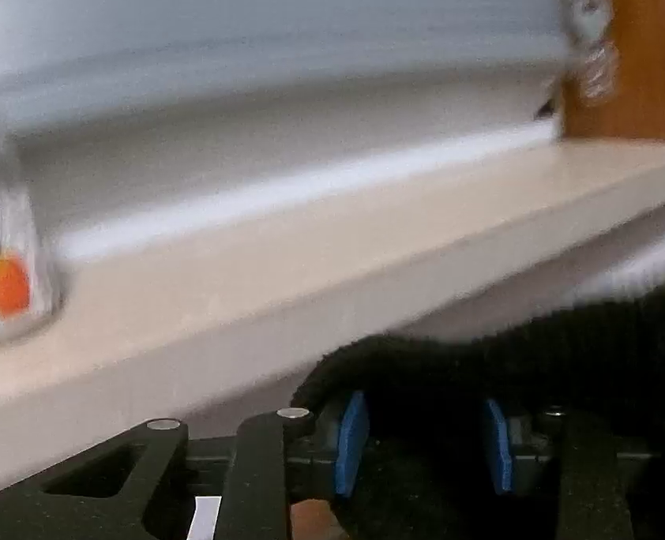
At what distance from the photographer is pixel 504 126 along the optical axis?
1.361 ft

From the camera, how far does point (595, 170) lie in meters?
0.33

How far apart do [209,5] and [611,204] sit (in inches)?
9.10

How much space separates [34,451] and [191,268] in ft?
0.36

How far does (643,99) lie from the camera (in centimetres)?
38.2

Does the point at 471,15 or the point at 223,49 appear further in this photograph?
the point at 471,15

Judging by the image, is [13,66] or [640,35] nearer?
[13,66]

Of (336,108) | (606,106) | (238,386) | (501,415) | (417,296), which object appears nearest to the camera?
(501,415)

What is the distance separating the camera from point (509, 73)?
0.39 meters

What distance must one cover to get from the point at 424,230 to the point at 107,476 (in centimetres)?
19.1

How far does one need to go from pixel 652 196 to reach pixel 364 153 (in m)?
0.18

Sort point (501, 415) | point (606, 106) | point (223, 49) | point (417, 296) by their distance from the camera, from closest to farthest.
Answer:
point (501, 415) < point (417, 296) < point (223, 49) < point (606, 106)

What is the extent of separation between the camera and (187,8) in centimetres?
25.9

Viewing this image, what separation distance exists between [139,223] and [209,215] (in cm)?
3.9

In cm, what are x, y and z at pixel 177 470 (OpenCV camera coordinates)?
(-2.5, 3.1, 8.7)

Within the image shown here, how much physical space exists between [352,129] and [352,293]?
163 millimetres

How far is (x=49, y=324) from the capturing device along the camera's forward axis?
0.20 metres

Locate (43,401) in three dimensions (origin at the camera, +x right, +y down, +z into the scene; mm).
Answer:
(-87, 39, 159)

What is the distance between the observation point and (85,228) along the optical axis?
0.907ft

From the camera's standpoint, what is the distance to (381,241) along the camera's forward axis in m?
0.24

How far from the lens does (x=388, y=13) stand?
314mm

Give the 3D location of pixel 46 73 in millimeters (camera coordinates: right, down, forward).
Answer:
(-129, -84, 231)

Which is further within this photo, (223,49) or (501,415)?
(223,49)
